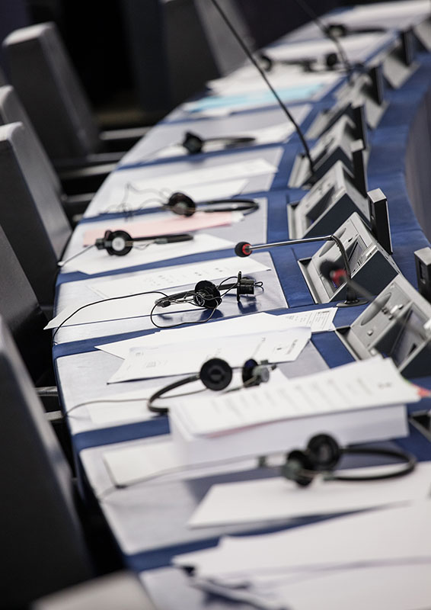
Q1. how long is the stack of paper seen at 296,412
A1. 1.0 feet

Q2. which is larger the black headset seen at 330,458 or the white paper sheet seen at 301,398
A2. the white paper sheet

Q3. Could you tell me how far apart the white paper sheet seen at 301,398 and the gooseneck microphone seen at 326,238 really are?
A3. 1.7 feet

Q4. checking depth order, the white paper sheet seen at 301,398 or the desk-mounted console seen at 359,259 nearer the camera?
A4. the white paper sheet

